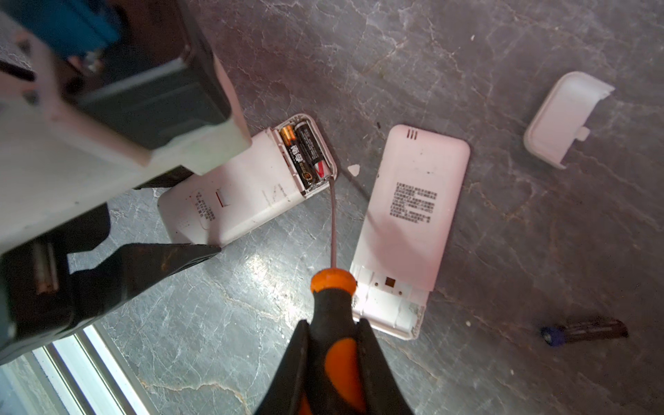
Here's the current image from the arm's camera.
What's the z-distance of the loose white cover at (564, 118) from the camera?
A. 116.4 cm B. 30.3 cm C. 59.4 cm D. 15.4 cm
D.
Is the loose dark battery at (585, 330) nearer the camera than the orange-and-black screwdriver at (332, 298) is?
A. Yes B. No
B.
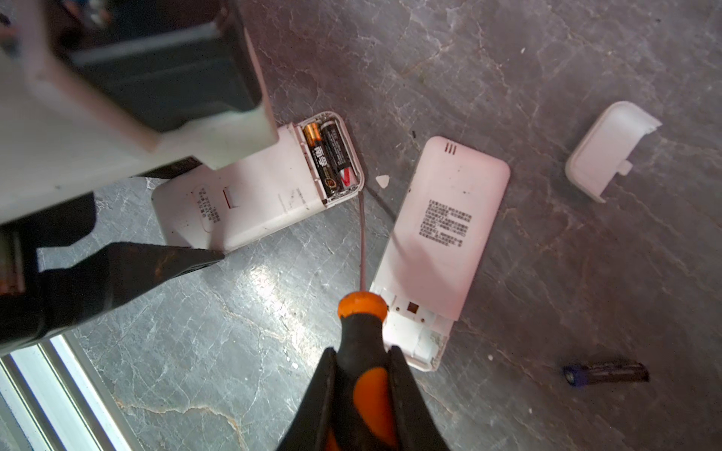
What's the z-distance of the loose white cover at (610, 152) from the camera?
A. 25.3 cm B. 15.9 cm
B.
Is the single dark battery at (608, 373) nearer the camera than the orange-and-black screwdriver at (363, 332) is?
A. No B. Yes
A.
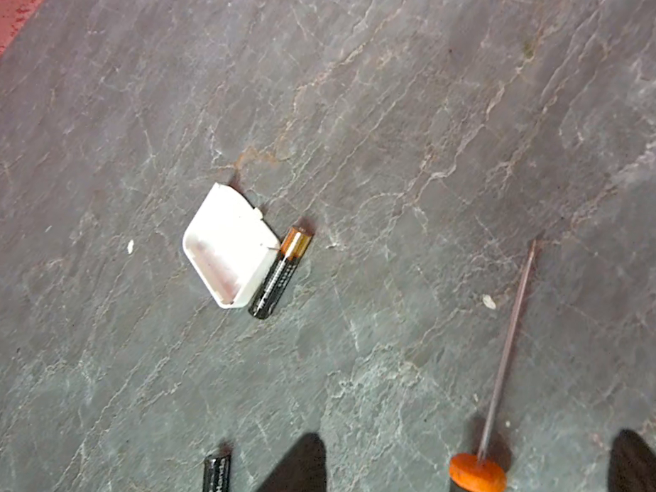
What's the z-distance of pixel (449, 440) from the camera?
A. 9.2 cm B. 18.3 cm
B.
Is pixel (314, 478) nearer the camera than the small white plastic battery cover at (229, 256) is?
A. No B. Yes
B.
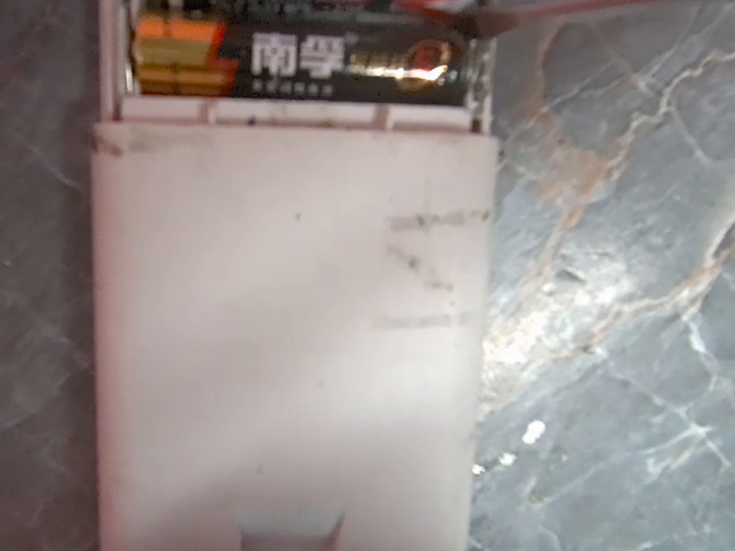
What's the z-distance of pixel (370, 9) from the camera?
A. 13.8 cm B. 7.6 cm C. 25.0 cm D. 45.4 cm
B.
